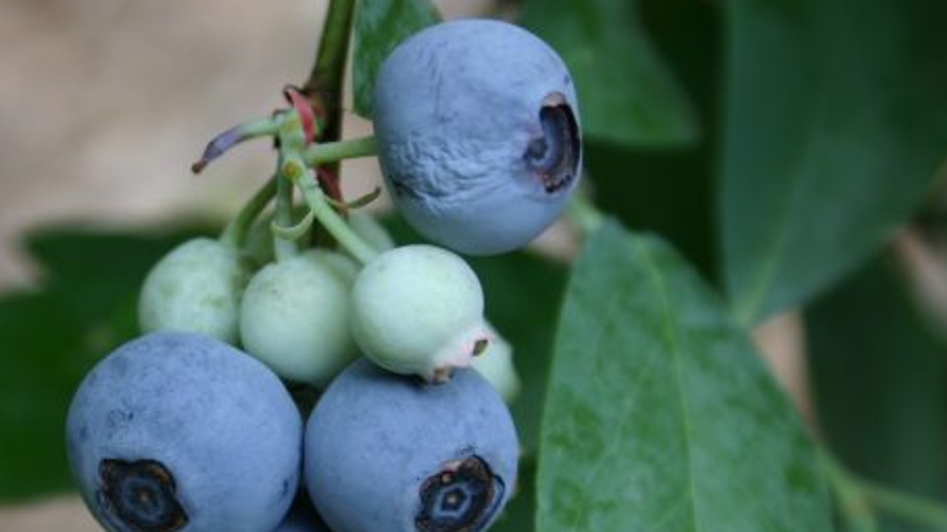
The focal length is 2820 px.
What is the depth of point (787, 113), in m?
0.267
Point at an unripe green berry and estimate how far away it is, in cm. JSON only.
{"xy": [418, 311], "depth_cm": 19.0}
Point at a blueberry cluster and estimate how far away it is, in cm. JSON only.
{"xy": [336, 372], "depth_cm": 20.4}
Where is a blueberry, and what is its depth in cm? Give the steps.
Location: (478, 134)
Edge pixels: (453, 21), (503, 251)
Size in the image = sqrt((503 - 453)^2 + (251 - 21)^2) = 235 px
Physical size: about 1.6 cm
Distance from the camera = focal length * physical size / size in the image = 2820 * 1.6 / 235 = 19.2 cm
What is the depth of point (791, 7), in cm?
26.5
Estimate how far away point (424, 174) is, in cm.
19.4
